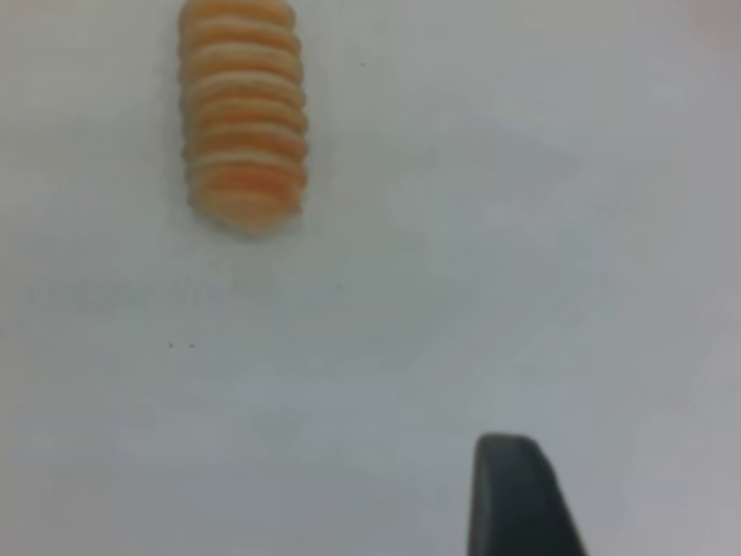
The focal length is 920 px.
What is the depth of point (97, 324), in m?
0.447
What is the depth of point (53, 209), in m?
0.472
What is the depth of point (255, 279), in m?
0.462
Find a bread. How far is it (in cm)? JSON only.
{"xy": [244, 100], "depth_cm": 45.8}
